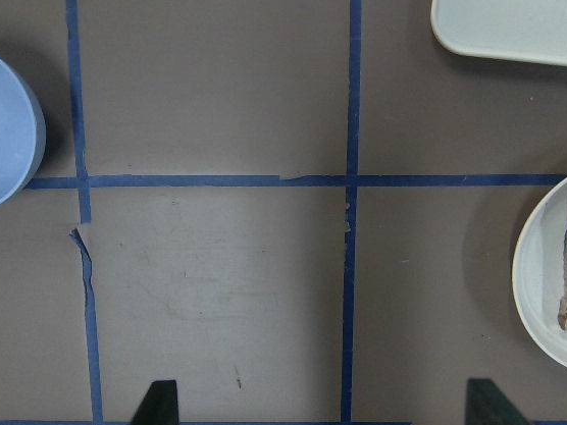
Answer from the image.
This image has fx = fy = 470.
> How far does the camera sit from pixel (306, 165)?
422 mm or so.
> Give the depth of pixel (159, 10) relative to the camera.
Pixel (159, 10) sits about 405 mm away.
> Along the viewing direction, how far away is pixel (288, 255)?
Roughly 434 mm.
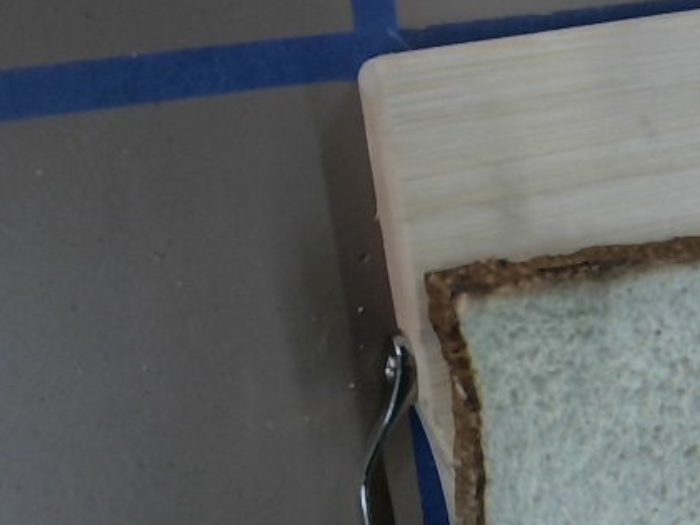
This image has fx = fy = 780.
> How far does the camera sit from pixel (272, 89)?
173 mm or so.
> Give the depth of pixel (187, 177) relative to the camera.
Pixel (187, 177) sits about 173 mm away.
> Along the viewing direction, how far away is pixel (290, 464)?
Roughly 188 mm.
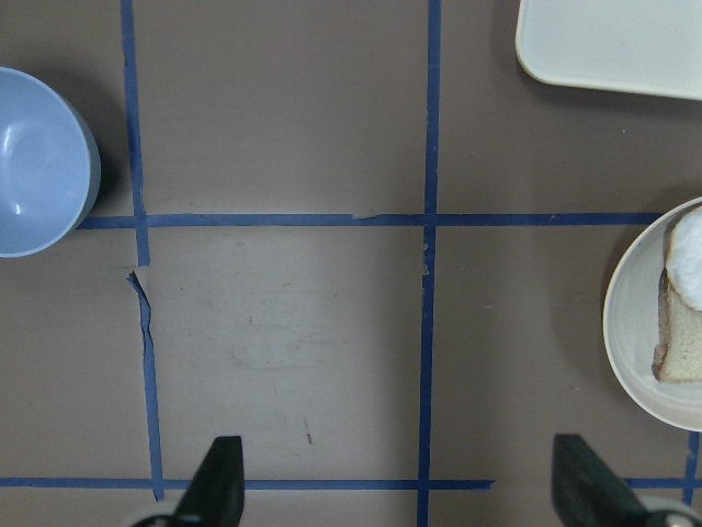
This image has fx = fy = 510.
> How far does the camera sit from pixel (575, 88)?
405 mm or so.
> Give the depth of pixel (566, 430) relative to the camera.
Pixel (566, 430) sits about 452 mm away.
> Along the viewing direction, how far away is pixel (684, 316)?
Roughly 414 mm.
